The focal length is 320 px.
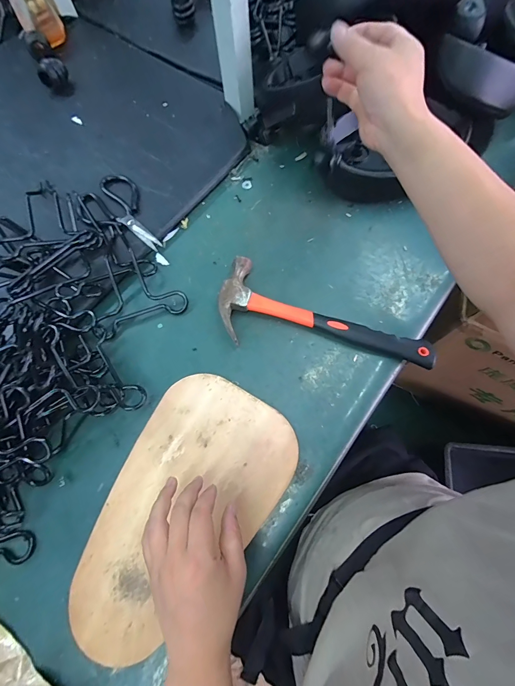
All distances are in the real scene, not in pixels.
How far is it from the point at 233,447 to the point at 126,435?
0.162m

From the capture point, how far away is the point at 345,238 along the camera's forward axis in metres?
0.559

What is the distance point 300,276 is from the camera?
538mm

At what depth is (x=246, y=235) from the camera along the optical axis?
1.864 feet

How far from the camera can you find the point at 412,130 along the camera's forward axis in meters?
0.330

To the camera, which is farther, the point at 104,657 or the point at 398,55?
the point at 104,657

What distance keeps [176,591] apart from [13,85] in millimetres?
980

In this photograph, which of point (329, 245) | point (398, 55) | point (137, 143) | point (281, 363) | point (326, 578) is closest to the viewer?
point (398, 55)

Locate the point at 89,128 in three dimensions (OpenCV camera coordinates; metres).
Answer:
(-0.340, -0.436, 0.649)

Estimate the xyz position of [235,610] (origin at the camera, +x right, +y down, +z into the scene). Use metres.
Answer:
(-0.021, 0.253, 0.303)

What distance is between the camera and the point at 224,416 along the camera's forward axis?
0.460 meters

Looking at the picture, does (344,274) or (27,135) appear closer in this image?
(344,274)

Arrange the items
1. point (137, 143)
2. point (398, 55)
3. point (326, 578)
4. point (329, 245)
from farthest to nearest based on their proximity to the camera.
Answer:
point (137, 143)
point (329, 245)
point (326, 578)
point (398, 55)

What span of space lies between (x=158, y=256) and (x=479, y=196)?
46.4 centimetres

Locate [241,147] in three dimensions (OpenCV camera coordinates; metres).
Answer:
(-0.030, -0.373, 0.609)

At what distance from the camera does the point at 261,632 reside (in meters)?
0.470

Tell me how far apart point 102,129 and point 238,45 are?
1.024 ft

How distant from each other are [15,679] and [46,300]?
47.7 centimetres

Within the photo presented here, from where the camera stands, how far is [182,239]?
1.889 ft

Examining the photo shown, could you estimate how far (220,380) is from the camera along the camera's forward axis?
0.479 metres

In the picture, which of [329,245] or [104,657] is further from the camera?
[329,245]

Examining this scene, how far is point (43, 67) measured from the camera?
0.640 meters

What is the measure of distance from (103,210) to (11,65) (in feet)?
1.589
